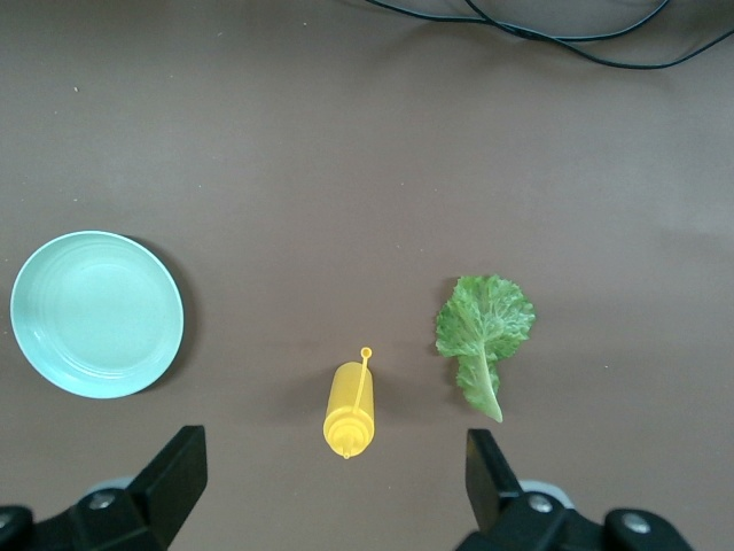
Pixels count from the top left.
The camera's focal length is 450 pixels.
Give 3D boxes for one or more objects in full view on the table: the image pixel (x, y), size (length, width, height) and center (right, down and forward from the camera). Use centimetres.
- yellow squeeze bottle: [349, 427]; [6.1, 4.6, 15.4]; [-1.1, 12.5, 47.4] cm
- green lettuce leaf: [484, 321]; [14.9, 10.6, 3.9]; [13.6, 7.5, 52.7] cm
- light turquoise plate: [96, 313]; [19.5, 19.2, 2.2]; [-31.8, 4.8, 52.9] cm

